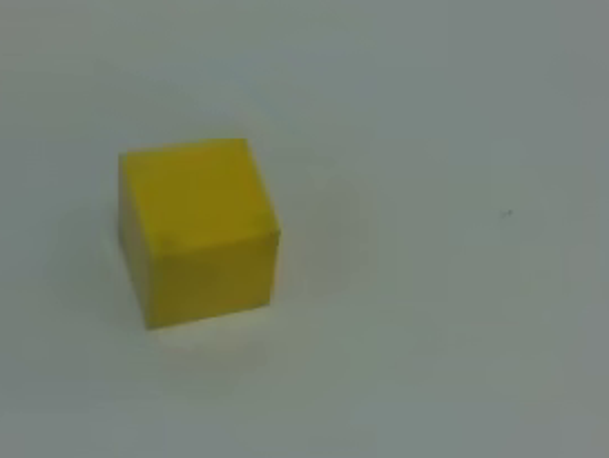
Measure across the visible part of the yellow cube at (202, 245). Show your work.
Physical size ≈ 5.2 cm
Edge pixels: (182, 146), (216, 313)
Size in the image = √((216 - 182)² + (313 - 146)²) = 170 px
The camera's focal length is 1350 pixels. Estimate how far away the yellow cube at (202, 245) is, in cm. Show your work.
Distance = focal length · physical size / size in the image = 1350 · 5.2 / 170 = 41.3 cm
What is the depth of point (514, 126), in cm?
47.8
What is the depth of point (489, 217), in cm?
45.3
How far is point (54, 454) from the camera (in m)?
0.391
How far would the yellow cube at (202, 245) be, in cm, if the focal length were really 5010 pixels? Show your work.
Distance = focal length · physical size / size in the image = 5010 · 5.2 / 170 = 153.2 cm
